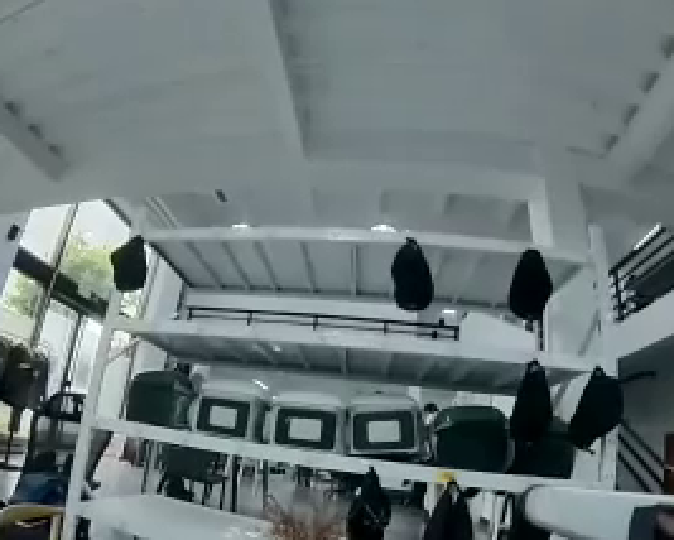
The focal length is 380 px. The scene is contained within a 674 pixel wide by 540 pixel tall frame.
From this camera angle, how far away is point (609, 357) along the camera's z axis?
1238 millimetres

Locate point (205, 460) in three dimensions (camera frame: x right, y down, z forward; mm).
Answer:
(-891, 1295, 2275)

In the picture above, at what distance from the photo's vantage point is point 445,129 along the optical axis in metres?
2.341

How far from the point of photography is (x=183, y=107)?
2.251 meters

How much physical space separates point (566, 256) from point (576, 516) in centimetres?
151.7

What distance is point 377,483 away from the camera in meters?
1.051

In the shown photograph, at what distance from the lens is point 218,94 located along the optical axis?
217.8 centimetres

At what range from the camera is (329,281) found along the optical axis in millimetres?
1922

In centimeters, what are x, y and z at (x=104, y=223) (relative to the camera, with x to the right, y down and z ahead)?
(-386.9, -97.0, 587.5)

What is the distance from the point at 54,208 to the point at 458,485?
594.7 centimetres

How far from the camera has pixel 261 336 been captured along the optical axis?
1332mm

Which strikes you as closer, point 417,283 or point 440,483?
point 440,483

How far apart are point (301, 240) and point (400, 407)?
74.7cm

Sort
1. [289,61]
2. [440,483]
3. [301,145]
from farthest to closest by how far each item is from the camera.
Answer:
1. [301,145]
2. [289,61]
3. [440,483]

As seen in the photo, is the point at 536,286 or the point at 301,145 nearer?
the point at 536,286

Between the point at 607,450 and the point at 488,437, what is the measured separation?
418 mm

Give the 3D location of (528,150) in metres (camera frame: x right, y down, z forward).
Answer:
(1.179, -0.770, 2.354)

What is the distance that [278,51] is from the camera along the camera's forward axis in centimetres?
171.2

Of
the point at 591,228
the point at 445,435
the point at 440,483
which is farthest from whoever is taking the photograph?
the point at 591,228

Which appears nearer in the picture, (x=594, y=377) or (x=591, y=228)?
(x=594, y=377)

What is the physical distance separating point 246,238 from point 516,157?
1.742 m

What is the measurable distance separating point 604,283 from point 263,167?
1935 mm

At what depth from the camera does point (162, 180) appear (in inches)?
98.38
